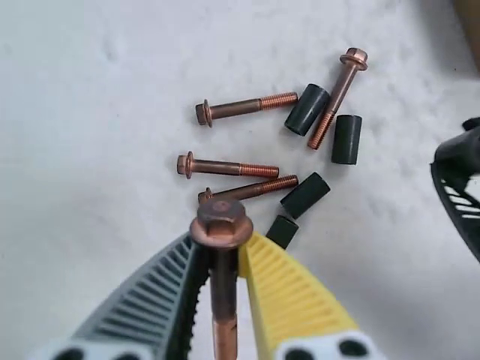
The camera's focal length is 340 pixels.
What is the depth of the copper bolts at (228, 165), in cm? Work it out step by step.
Physical span ~ 6.9 cm
Edges: (177, 165), (267, 165)
Span in pixels = 267 - 177 = 90 px
Depth = focal length * physical span / span in pixels = 340 * 6.9 / 90 = 26.1 cm
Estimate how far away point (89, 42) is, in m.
0.266
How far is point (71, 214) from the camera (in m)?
0.274
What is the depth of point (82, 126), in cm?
26.8
